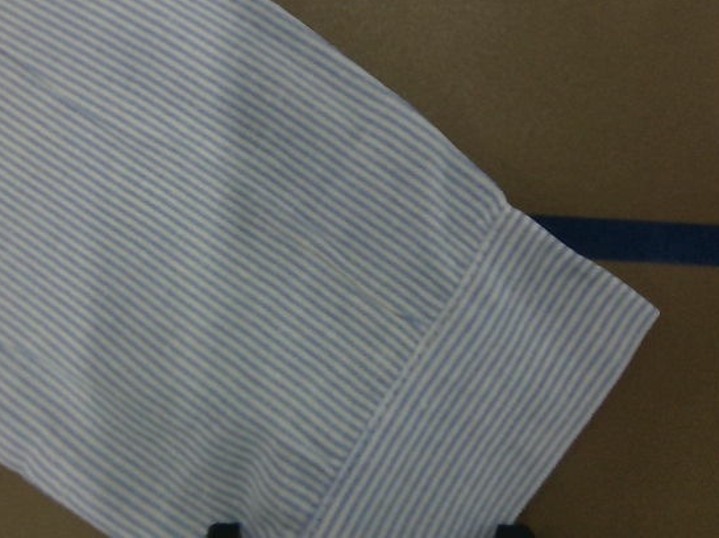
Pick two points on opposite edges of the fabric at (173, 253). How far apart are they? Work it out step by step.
Actual size ≈ 13.4 cm
Edge pixels: (12, 468), (329, 46)
Apparent size = √((329 - 12)² + (468 - 46)²) = 528 px
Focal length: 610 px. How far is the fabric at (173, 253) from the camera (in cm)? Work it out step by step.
Distance = focal length × actual size / apparent size = 610 × 13.4 / 528 = 15.5 cm
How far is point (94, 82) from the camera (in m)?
0.157
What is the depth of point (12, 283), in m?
0.158
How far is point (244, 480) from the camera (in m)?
0.148
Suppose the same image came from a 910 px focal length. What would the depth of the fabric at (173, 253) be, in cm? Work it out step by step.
Distance = focal length × actual size / apparent size = 910 × 13.4 / 528 = 23.1 cm
